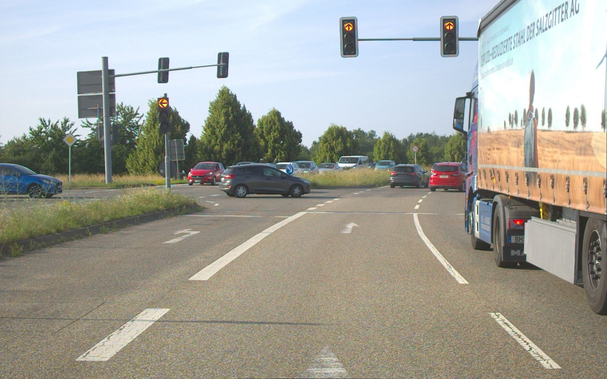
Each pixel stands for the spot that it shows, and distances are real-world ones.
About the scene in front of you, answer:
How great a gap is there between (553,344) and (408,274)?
5.96 meters

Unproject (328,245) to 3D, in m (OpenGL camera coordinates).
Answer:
(0.52, -1.12, -20.46)

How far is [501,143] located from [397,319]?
6.17 m

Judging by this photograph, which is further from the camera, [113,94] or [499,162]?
[113,94]

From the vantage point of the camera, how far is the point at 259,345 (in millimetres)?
9206

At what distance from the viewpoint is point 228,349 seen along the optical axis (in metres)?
8.97

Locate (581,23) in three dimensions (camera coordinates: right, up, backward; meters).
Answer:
(2.89, 1.66, -11.18)

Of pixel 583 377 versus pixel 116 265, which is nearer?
pixel 583 377

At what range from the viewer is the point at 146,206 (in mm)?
29605

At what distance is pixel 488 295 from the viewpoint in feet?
42.1

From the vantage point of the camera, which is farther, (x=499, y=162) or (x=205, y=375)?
(x=499, y=162)

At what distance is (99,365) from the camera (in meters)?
8.16

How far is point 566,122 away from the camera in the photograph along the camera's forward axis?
39.1ft

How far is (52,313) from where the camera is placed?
11.0 meters

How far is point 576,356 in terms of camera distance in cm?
880

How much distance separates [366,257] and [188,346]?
9.08 metres

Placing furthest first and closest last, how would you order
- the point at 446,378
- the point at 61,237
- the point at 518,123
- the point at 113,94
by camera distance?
the point at 113,94 > the point at 61,237 > the point at 518,123 > the point at 446,378

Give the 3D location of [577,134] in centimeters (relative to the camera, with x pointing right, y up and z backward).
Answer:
(290, 54, -1135)

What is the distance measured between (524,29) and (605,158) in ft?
16.6

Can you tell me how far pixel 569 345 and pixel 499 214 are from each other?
8.11 metres

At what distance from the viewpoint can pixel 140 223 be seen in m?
26.3

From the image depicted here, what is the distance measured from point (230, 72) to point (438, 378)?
52.6 meters

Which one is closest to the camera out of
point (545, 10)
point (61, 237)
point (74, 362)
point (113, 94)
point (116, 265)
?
point (74, 362)
